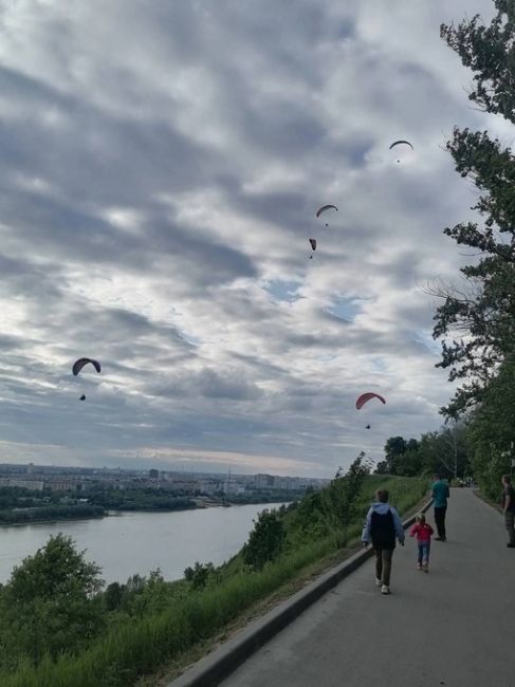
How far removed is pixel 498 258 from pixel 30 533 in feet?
201

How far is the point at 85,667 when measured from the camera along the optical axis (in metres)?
4.58

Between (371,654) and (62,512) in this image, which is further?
(62,512)

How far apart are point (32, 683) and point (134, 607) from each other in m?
9.73

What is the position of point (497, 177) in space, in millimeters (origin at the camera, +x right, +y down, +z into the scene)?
(5371, -3726, 13828)

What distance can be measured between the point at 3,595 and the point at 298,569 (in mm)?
18512

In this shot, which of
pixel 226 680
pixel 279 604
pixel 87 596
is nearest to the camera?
pixel 226 680

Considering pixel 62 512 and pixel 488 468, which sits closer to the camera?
pixel 488 468

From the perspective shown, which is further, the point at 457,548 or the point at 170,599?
the point at 457,548

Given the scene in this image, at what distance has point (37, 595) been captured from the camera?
932 inches

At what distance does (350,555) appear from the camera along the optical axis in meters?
12.3

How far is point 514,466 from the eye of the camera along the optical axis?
83.1ft

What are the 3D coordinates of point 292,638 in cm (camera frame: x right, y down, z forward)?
(37, 313, 654)

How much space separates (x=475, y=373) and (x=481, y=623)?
15698 millimetres

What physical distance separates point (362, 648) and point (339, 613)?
1.51m

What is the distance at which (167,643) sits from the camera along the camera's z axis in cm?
569

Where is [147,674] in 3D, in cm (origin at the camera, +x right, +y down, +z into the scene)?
(-90, 271, 506)

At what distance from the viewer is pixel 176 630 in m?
5.97

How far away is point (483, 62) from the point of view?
48.5 ft

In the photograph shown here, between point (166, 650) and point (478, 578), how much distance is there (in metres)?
7.47

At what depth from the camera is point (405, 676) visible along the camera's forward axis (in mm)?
5480

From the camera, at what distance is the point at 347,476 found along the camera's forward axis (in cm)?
1675

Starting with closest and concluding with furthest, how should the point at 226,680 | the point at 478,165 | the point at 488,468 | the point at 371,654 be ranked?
the point at 226,680, the point at 371,654, the point at 478,165, the point at 488,468
